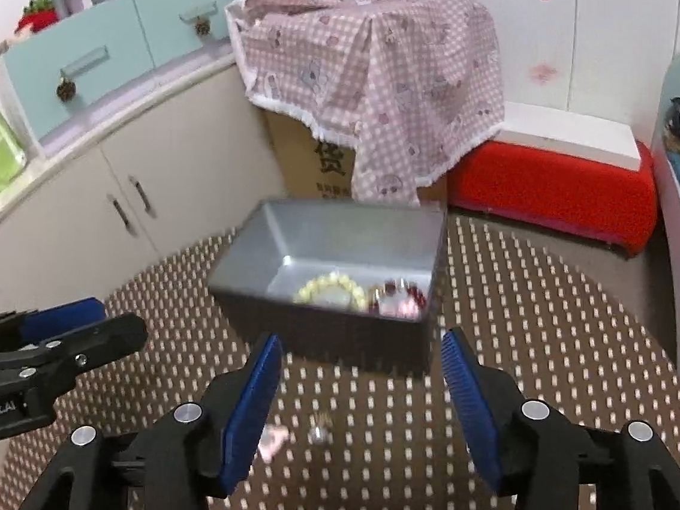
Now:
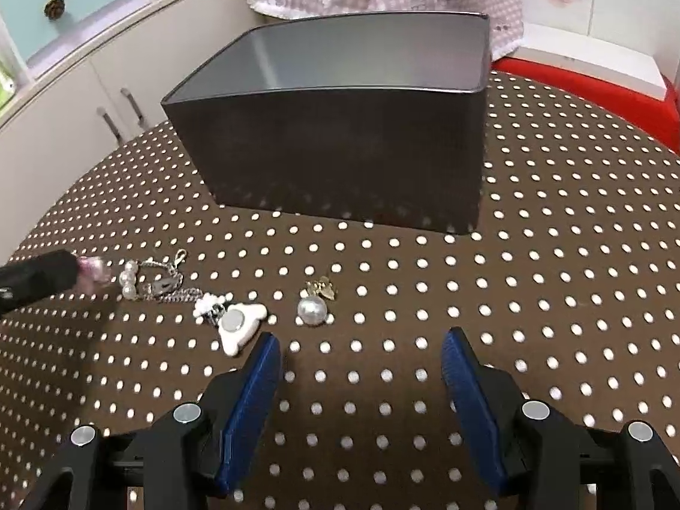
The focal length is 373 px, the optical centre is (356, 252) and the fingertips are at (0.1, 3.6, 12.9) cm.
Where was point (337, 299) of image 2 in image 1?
[335, 428]
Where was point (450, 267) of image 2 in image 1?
[408, 405]
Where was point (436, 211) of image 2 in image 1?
[403, 360]
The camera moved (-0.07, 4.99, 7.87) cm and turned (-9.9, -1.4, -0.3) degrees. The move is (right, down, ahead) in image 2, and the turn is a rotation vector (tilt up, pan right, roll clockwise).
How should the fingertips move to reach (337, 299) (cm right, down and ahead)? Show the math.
In image 1: (335, 428)
Lens distortion: too large to triangulate
Depth ~ 14.8 cm
Right of the camera = (x - centre x) * depth / focal length = (337 - 356) * 14.8 / 373 = -0.8 cm
Down from the camera = (y - centre y) * depth / focal length = (299 - 252) * 14.8 / 373 = 1.9 cm
From the fingertips = (right, down, depth) - fingertips = (-0.8, 1.9, 14.8) - (0.1, 3.6, 12.9) = (-0.9, -1.7, 1.9) cm
Is that point where the fingertips would close? no
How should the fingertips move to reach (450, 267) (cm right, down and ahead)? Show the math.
In image 1: (408, 405)
Lens distortion: too large to triangulate
Depth ~ 14.8 cm
Right of the camera = (x - centre x) * depth / focal length = (450 - 356) * 14.8 / 373 = 3.7 cm
Down from the camera = (y - centre y) * depth / focal length = (267 - 252) * 14.8 / 373 = 0.6 cm
From the fingertips = (right, down, depth) - fingertips = (3.7, 0.6, 14.8) - (0.1, 3.6, 12.9) = (3.6, -3.0, 1.9) cm
Is that point where the fingertips would close? no
